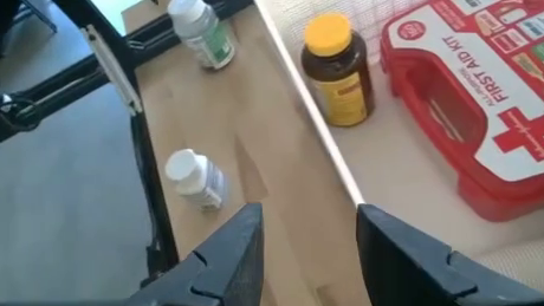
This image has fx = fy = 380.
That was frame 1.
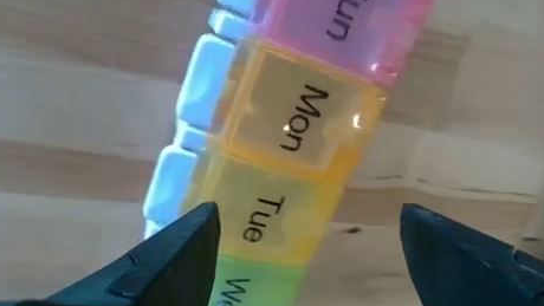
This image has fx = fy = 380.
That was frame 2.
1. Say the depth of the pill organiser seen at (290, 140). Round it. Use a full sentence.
Along the camera's viewing axis, the pill organiser seen at (290, 140) is 10 cm out.
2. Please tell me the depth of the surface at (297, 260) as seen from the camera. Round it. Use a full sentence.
As far as I can tell, the surface at (297, 260) is 12 cm from the camera.
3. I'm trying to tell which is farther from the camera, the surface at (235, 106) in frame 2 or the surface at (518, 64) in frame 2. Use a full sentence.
Of the surface at (235, 106) in frame 2 and the surface at (518, 64) in frame 2, the one sitting further away is the surface at (518, 64) in frame 2.
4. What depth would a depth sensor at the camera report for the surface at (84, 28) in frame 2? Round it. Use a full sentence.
Along the camera's viewing axis, the surface at (84, 28) in frame 2 is 11 cm out.
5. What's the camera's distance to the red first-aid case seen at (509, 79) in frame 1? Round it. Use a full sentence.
Relative to the camera, the red first-aid case seen at (509, 79) in frame 1 sits at a depth of 35 cm.
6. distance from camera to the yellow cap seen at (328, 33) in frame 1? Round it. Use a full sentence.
The yellow cap seen at (328, 33) in frame 1 sits 38 cm from the camera.
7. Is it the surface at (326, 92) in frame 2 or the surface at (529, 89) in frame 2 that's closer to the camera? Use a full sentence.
Comparing the surface at (326, 92) in frame 2 with the surface at (529, 89) in frame 2, the nearer to the camera is the surface at (326, 92) in frame 2.
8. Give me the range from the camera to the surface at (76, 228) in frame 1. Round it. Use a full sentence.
The estimated depth of the surface at (76, 228) in frame 1 from the camera is 163 cm.
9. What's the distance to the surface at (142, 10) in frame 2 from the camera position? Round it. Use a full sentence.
The camera is separated from the surface at (142, 10) in frame 2 by 11 cm.
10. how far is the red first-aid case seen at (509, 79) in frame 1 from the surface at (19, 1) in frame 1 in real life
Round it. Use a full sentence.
The 3D distance between the surface at (19, 1) in frame 1 and the red first-aid case seen at (509, 79) in frame 1 comes to 302 cm.
